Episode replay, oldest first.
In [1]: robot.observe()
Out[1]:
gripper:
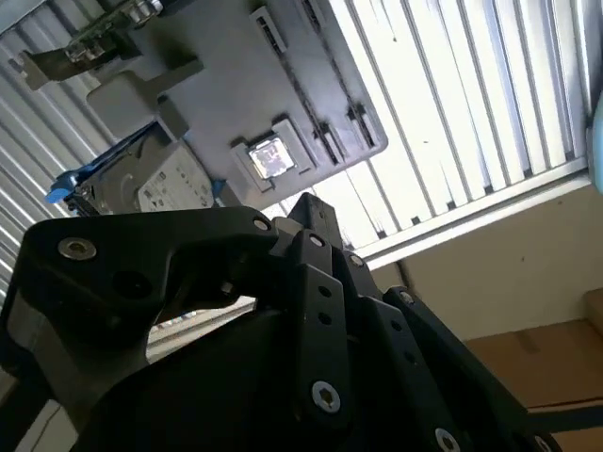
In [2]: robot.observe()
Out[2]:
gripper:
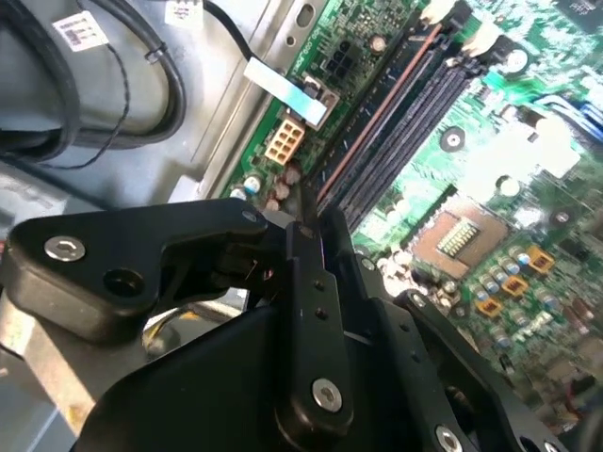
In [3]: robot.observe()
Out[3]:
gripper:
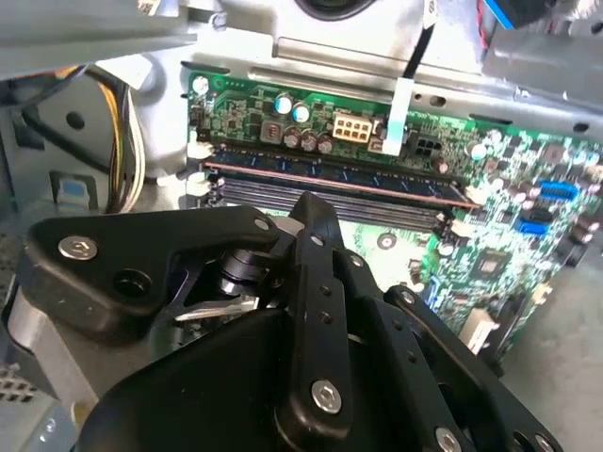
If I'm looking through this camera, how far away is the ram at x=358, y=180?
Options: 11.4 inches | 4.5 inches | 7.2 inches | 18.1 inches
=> 7.2 inches
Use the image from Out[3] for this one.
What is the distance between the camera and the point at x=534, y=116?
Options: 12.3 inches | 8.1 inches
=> 8.1 inches
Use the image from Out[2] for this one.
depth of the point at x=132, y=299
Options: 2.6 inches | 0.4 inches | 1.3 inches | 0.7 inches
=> 2.6 inches
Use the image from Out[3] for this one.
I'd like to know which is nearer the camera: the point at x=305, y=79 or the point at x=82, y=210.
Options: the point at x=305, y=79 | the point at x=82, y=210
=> the point at x=305, y=79
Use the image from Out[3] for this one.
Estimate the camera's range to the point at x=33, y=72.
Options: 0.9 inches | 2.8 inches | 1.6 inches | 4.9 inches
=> 2.8 inches
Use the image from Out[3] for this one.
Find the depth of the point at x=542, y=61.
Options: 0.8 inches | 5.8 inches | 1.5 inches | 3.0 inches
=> 5.8 inches
